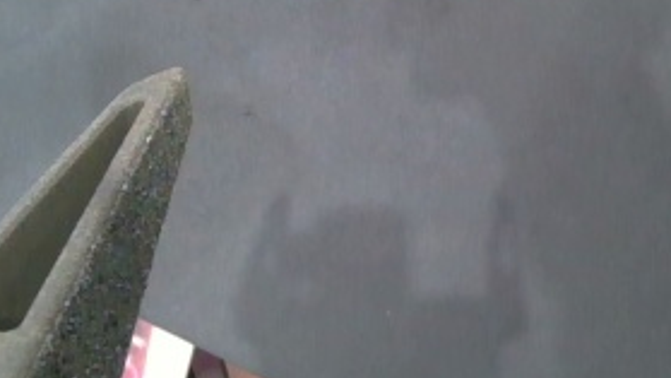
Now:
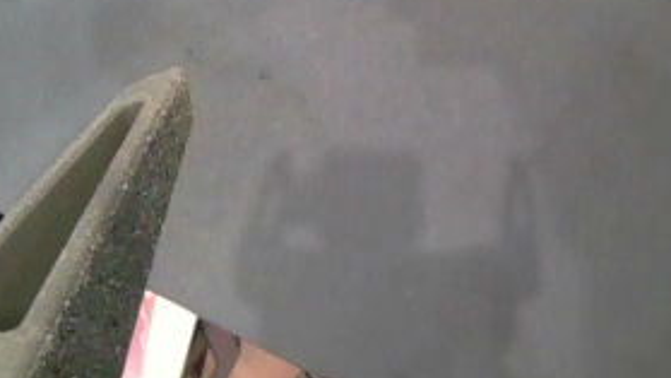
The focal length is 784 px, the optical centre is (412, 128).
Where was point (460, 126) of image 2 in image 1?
[434, 156]
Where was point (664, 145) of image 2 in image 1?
[627, 168]
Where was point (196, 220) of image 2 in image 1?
[187, 251]
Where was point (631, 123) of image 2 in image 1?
[594, 149]
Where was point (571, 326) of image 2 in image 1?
[546, 343]
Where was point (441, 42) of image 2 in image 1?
[414, 78]
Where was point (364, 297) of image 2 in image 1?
[348, 320]
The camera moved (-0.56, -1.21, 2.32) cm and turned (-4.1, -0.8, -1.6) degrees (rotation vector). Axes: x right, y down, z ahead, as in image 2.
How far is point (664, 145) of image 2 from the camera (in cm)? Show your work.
Same point in image 1: (627, 168)
Lens distortion: small
Without the rotation = (627, 168) rotated by (4.1, 0.8, 1.6) degrees = (638, 118)
Parallax in y = 118 - 145 = -27 px
Pixels from centre = 118 - 128 = -10 px
Depth = (focal length * move down - pixels from centre * move ahead) / parallax = (784 * (-1.21) - (-10) * 2.32) / (-27) = (-948.64 - (-23.2)) / (-27) = -925.44 / (-27) = 34.3 cm
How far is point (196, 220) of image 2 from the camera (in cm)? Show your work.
Same point in image 1: (187, 251)
Lens distortion: small
Without the rotation = (187, 251) rotated by (4.1, 0.8, 1.6) degrees = (198, 188)
Parallax in y = 188 - 220 = -32 px
Pixels from centre = 188 - 128 = 60 px
Depth = (focal length * move down - pixels from centre * move ahead) / parallax = (784 * (-1.21) - 60 * 2.32) / (-32) = (-948.64 - 139.2) / (-32) = -1087.84 / (-32) = 34.0 cm
